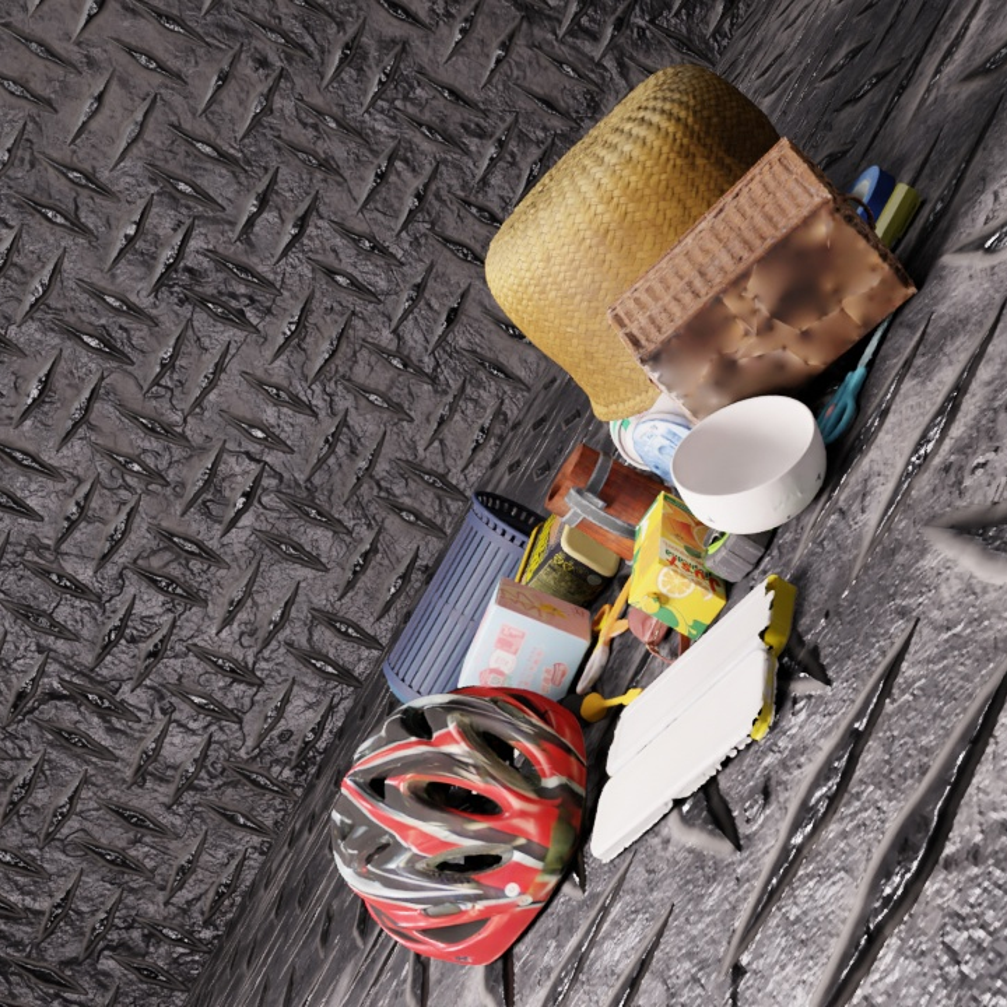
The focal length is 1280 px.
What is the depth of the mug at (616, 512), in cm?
112.5
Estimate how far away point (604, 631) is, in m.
1.146
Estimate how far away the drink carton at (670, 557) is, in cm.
96.2
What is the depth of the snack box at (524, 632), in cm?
119.1
